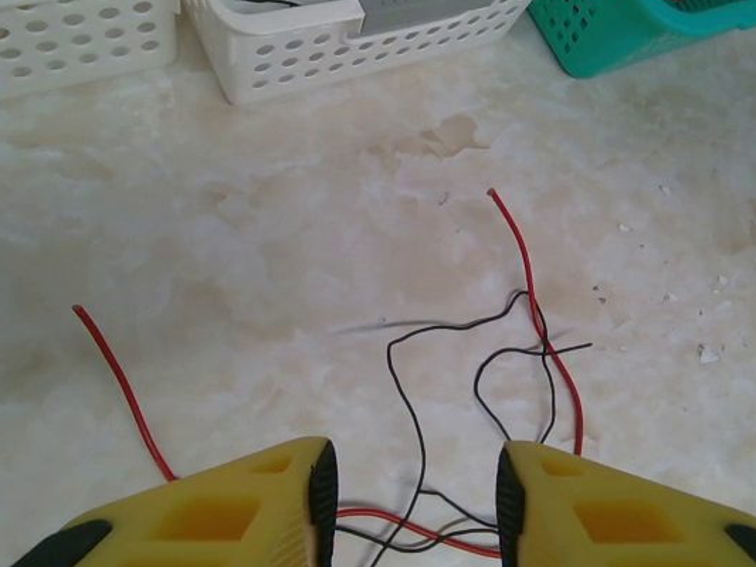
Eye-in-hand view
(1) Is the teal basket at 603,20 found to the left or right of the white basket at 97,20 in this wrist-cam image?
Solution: Right
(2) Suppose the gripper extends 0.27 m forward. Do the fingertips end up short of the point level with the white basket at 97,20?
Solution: No
